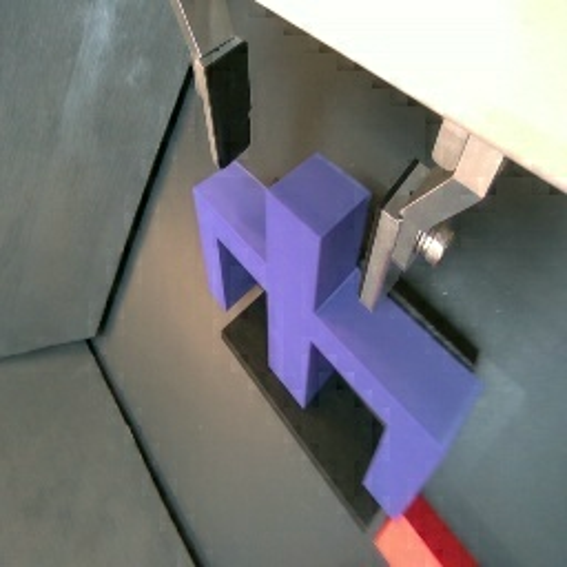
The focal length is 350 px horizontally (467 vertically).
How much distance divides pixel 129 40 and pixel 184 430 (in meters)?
0.245

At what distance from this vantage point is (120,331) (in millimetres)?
345

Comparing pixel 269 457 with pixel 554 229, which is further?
pixel 269 457

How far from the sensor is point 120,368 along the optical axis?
34.5 centimetres

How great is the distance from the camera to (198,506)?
285mm

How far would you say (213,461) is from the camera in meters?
0.276

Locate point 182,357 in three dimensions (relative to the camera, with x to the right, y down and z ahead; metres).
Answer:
(-0.081, 0.048, 0.296)

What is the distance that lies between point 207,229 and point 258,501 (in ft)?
0.508

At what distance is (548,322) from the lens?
0.539 ft

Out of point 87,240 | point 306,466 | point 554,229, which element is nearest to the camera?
point 554,229

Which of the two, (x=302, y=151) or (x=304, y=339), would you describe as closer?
(x=304, y=339)

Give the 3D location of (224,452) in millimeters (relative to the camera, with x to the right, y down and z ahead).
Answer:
(-41, 100, 270)

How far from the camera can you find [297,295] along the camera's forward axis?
15.3 cm

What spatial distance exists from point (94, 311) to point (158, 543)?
175 millimetres

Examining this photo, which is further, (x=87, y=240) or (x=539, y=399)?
(x=87, y=240)

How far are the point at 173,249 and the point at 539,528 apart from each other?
28.1cm

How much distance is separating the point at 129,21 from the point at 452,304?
28.3 centimetres

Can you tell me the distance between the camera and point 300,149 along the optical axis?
0.238 metres

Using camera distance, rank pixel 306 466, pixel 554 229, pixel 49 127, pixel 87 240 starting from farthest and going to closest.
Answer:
pixel 87 240
pixel 49 127
pixel 306 466
pixel 554 229

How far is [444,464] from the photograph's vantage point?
0.187 meters

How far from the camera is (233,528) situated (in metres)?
0.265

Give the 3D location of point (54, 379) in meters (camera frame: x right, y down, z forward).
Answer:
(-0.228, 0.074, 0.349)

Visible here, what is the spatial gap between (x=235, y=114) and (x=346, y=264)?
7.0 cm
